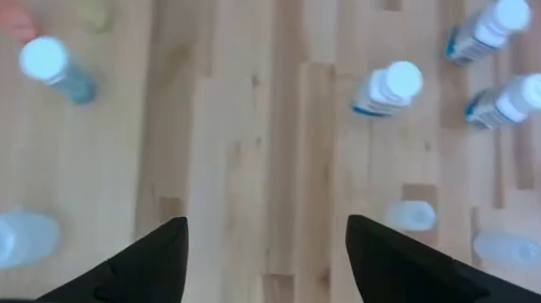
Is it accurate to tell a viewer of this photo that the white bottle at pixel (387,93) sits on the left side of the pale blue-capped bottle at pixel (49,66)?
no
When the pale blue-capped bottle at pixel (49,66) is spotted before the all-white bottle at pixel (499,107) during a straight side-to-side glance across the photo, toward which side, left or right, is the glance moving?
right
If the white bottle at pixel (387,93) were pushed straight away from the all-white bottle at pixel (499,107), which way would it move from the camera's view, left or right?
left
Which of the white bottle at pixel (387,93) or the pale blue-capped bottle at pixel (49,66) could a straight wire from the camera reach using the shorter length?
the pale blue-capped bottle
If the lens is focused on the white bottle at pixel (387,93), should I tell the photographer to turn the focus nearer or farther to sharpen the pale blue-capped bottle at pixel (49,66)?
nearer
